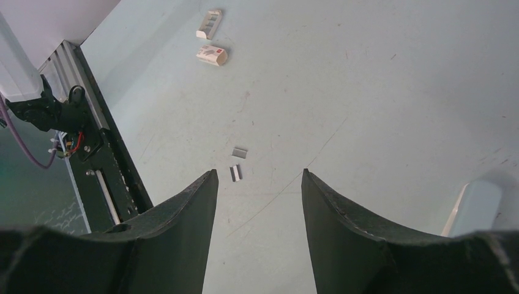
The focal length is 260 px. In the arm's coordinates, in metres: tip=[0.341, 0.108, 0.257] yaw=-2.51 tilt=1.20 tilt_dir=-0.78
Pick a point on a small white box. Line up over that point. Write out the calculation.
Small white box: pixel (211, 54)
Going straight down, the gripper lands at: (326, 204)
Offset right in the image ≈ -0.187 m
Offset up in the image ≈ 0.274 m
Image right, in the arm's axes = (cos(yaw), sin(yaw)) = (cos(-2.51), sin(-2.51)) = (-0.807, -0.590)
Image up, in the arm's axes = (-sin(yaw), cos(yaw)) = (0.590, -0.807)
Move = offset right · image right + offset up · image up = -0.187 · (-0.807, -0.590) + 0.274 · (0.590, -0.807) = (0.313, -0.111) m
New position = tip + move = (0.341, 0.108) + (0.313, -0.111) = (0.654, -0.003) m
Distance to move = √(0.313² + (-0.111)²) = 0.332 m
Already lined up (within 0.02 m)? 0.332 ≥ 0.02, so no
